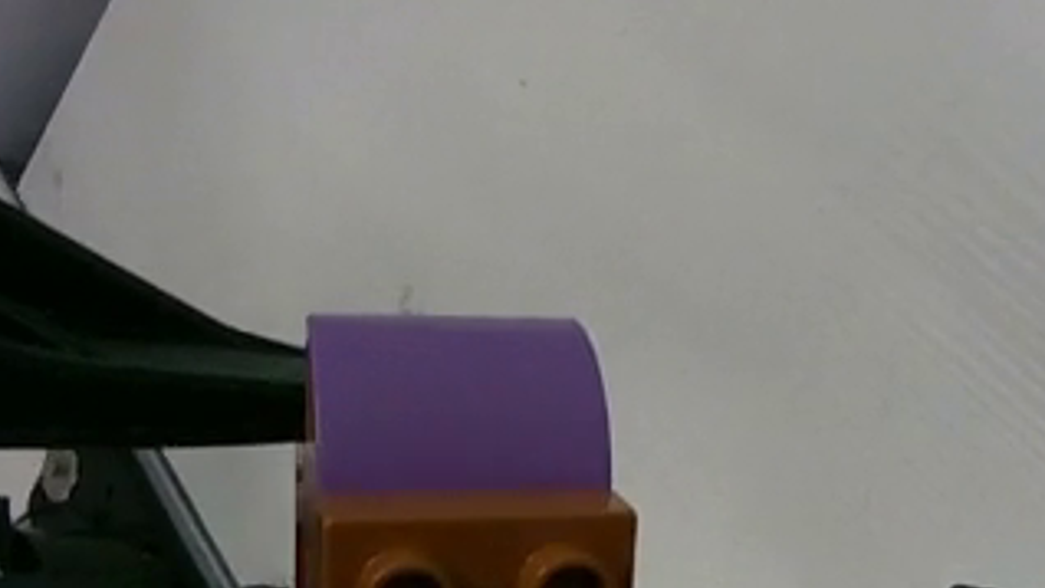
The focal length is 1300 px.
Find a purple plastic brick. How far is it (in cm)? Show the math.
Position in the image: (422, 402)
Edge pixels: (314, 406), (607, 402)
Size in the image = √((607 − 314)² + (406 − 402)²) = 293 px
Actual size ≈ 3.1 cm
Depth = focal length × actual size / size in the image = 1300 × 3.1 / 293 = 13.8 cm
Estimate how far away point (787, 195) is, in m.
0.38
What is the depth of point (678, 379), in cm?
39.9
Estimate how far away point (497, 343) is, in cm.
14.2
